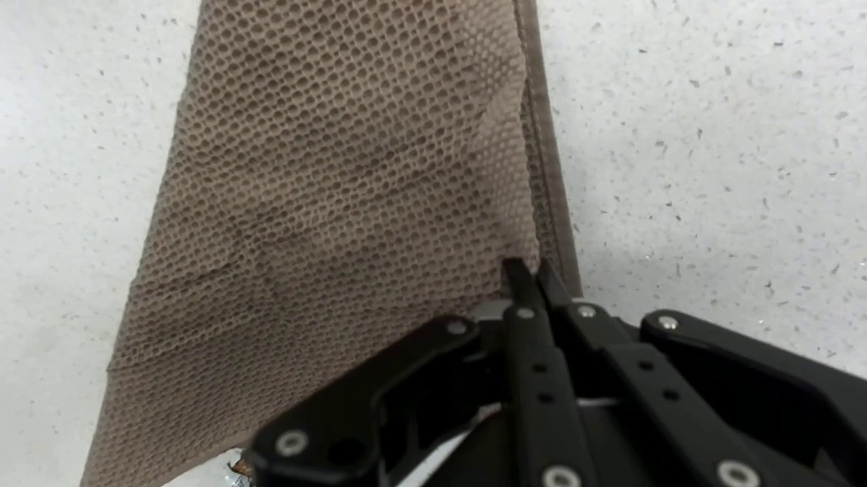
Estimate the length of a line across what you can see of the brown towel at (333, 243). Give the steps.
Actual size ≈ 18.1 cm
Endpoints: (145, 243), (572, 243)
Size in pixels = 572 - 145 = 427 px
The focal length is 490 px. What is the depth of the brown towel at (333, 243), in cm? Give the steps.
Depth = focal length · actual size / size in pixels = 490 · 18.1 / 427 = 20.8 cm
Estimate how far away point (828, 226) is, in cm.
19.1
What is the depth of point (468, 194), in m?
0.188
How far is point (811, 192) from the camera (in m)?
0.188
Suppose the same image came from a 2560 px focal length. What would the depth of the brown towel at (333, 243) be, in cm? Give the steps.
Depth = focal length · actual size / size in pixels = 2560 · 18.1 / 427 = 108.5 cm
